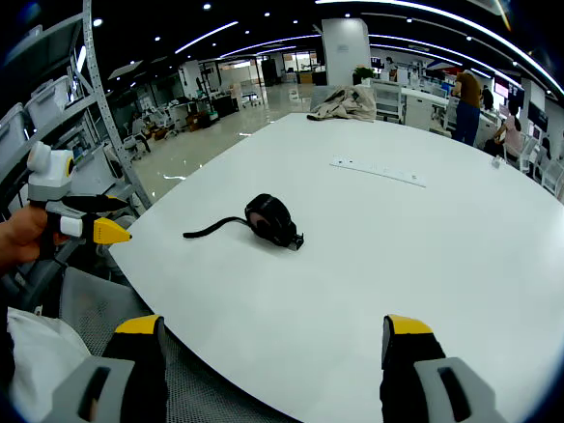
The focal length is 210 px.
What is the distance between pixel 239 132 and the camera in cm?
330.7

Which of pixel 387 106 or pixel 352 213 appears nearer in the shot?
pixel 352 213

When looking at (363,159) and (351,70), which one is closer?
(363,159)

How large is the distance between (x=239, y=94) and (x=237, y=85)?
0.301 m

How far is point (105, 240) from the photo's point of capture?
0.177 meters

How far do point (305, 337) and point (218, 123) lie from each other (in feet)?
15.629

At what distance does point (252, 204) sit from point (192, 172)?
2.351m

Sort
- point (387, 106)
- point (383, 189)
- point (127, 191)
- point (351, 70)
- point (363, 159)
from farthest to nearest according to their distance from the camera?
point (351, 70) > point (387, 106) > point (127, 191) > point (363, 159) > point (383, 189)

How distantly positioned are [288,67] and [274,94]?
1.213m

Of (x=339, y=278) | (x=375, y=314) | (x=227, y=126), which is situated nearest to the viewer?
(x=375, y=314)

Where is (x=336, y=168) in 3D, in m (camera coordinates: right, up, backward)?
(0.159, 0.126, -0.574)

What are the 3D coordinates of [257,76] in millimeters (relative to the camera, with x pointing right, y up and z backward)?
(-698, 4080, -5188)

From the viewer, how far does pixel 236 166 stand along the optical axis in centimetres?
67.0

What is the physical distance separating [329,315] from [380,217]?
0.238 metres

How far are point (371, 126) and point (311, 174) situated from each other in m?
0.535

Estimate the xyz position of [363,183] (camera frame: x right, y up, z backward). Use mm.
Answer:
(211, 73, -499)

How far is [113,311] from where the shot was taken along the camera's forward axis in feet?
0.817

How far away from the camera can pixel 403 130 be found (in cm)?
80.8

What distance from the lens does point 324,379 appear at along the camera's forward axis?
0.635ft

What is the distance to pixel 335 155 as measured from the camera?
0.640 metres

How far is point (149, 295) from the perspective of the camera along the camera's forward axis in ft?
1.053

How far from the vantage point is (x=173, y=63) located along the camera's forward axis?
4.372 metres

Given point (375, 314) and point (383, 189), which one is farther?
point (383, 189)
